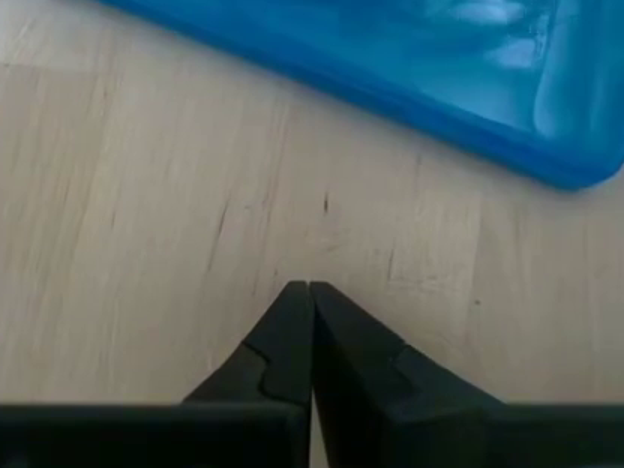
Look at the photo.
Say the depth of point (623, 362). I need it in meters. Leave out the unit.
0.099
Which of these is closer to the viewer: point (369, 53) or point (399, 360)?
point (399, 360)
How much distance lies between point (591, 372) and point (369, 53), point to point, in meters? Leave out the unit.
0.079
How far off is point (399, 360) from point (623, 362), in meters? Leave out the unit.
0.055
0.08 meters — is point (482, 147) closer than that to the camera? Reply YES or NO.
NO
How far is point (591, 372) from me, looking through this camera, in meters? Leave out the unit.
0.099
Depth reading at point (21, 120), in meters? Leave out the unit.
0.118
